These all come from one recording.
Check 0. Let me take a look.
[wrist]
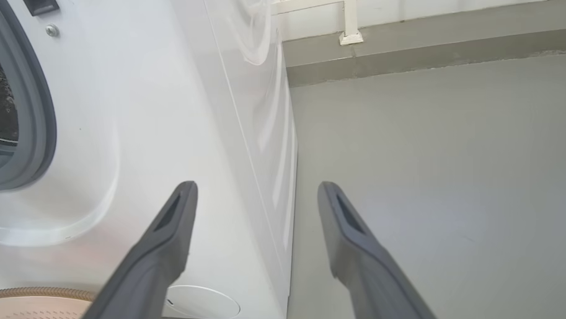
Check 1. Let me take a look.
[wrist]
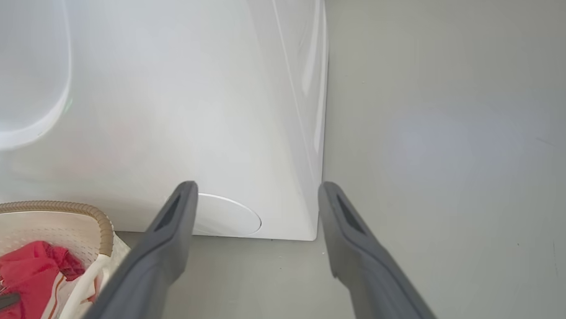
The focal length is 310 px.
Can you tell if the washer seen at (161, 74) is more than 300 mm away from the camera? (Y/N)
N

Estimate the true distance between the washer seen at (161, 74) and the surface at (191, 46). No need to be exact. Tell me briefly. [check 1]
~29 mm

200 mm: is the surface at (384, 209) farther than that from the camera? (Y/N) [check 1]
Y

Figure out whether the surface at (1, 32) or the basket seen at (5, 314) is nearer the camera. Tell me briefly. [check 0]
It looks like the surface at (1, 32) is nearer.

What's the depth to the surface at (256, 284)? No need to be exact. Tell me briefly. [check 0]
324 mm, roughly.

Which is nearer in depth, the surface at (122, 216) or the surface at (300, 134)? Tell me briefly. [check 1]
The surface at (300, 134) is closer.

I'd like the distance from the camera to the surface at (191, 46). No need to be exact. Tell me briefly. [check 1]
142 mm, roughly.

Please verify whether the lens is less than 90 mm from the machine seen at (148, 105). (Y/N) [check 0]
N

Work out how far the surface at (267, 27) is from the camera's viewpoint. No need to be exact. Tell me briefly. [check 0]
Estimated at 398 mm.

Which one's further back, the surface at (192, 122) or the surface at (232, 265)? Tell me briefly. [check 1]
the surface at (232, 265)

